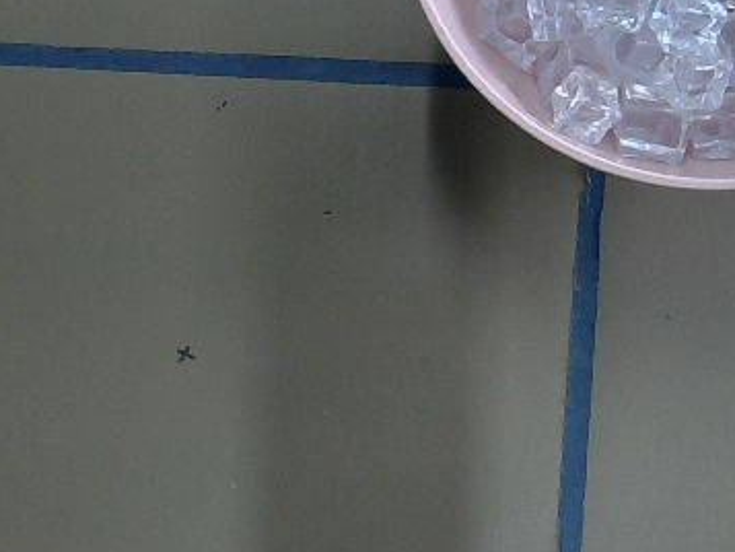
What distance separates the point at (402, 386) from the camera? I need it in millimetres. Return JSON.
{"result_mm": 402}
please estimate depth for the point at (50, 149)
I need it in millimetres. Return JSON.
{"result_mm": 431}
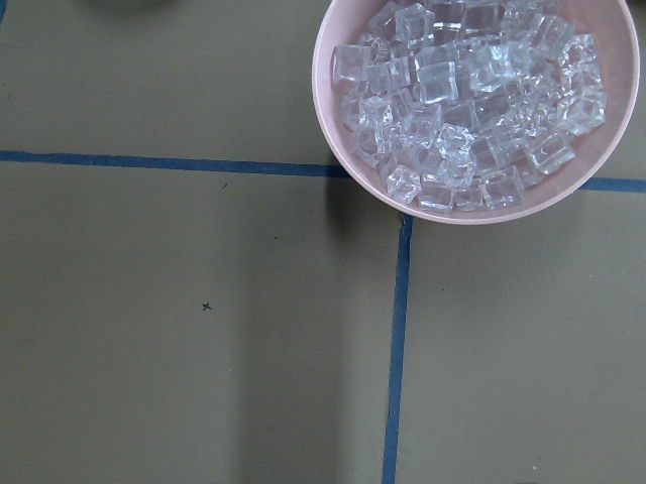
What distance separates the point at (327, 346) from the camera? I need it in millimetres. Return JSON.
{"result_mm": 396}
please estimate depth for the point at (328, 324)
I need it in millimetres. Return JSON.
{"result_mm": 397}
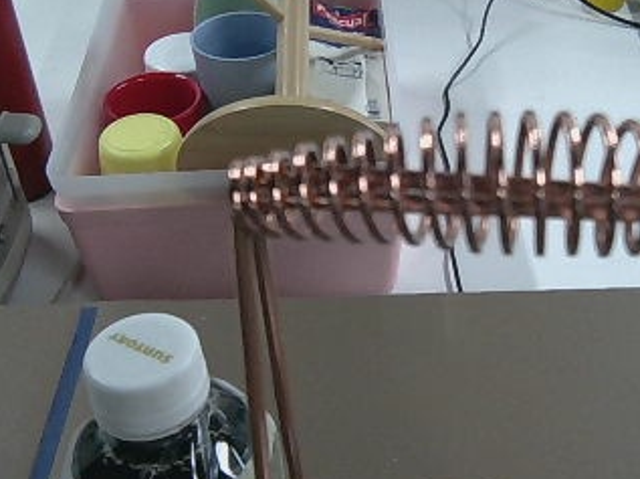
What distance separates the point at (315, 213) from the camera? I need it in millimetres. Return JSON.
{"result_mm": 135}
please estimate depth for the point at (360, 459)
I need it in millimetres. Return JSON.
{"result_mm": 477}
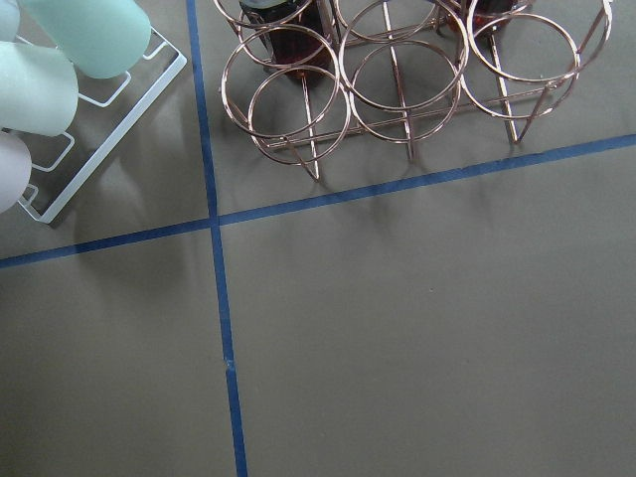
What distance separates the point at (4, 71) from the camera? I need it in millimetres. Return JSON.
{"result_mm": 342}
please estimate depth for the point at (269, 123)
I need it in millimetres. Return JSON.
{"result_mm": 448}
